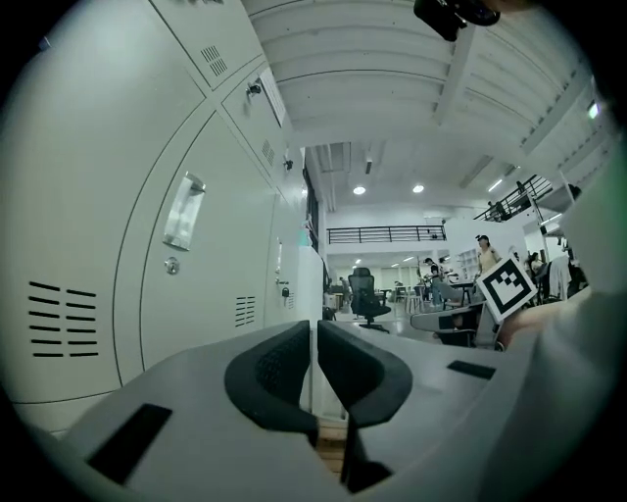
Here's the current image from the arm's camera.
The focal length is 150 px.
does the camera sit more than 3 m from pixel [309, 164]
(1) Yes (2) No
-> (1)
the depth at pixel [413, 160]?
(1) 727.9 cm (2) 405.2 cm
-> (2)
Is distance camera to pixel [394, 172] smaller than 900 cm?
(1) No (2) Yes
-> (2)
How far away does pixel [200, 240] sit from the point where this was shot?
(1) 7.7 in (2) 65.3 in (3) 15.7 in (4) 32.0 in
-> (1)
